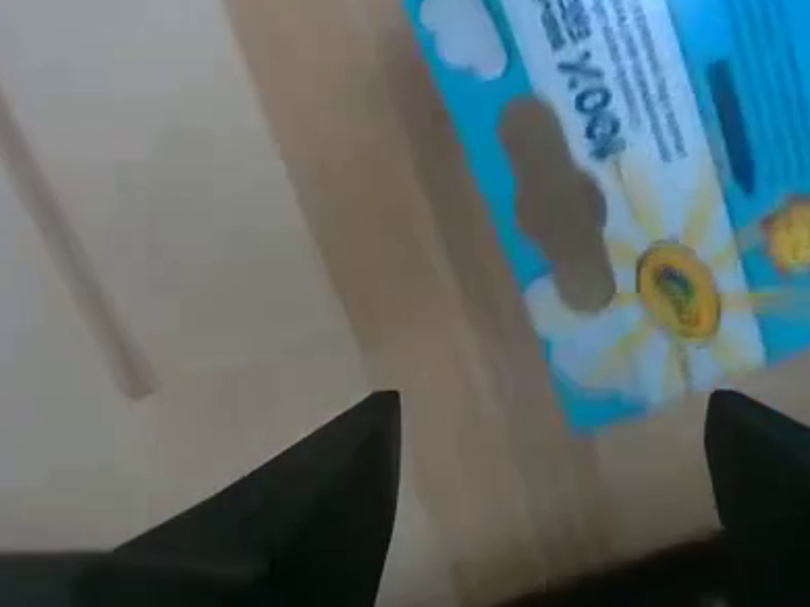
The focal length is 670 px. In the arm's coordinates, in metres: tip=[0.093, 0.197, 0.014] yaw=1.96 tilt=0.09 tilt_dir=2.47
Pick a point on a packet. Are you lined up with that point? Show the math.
Packet: at (752, 156)
Where the gripper would land: (523, 336)
Gap right in the picture ~ 0.030 m
Gap up in the picture ~ 0.042 m
Picture right, in the arm's axes = (cos(yaw), sin(yaw)) = (cos(1.96), sin(1.96)) = (-0.379, 0.925)
Picture up, in the arm's axes = (-sin(yaw), cos(yaw)) = (-0.925, -0.379)
Move = gap right * picture right + gap up * picture up = 0.030 * (-0.379, 0.925) + 0.042 * (-0.925, -0.379) = (-0.050, 0.012) m
New position = tip + move = (0.093, 0.197) + (-0.050, 0.012) = (0.043, 0.209) m
Length of the move = sqrt((-0.050)**2 + 0.012**2) = 0.051 m
Lined up (within 0.02 m)? 0.051 >= 0.02, so no
